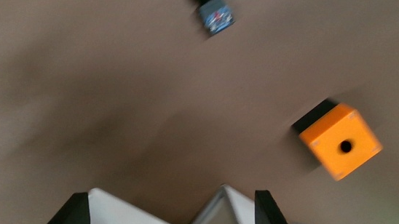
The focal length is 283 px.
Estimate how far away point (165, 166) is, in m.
0.44
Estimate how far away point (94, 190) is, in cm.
27.1
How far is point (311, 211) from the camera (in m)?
0.48
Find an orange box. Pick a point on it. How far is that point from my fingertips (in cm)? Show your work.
Where the fingertips would meet: at (172, 196), depth ≈ 16.4 cm
Orange box: at (338, 139), depth ≈ 37.5 cm
Ahead = object depth - fingertip depth = 37.5 - 16.4 = 21.1 cm
Right of the fingertips ≈ 20.9 cm
Down from the fingertips ≈ 0.3 cm
Distance = √(ahead² + right² + down²) = √(21.1² + 20.9² + 0.3²) = 29.7 cm
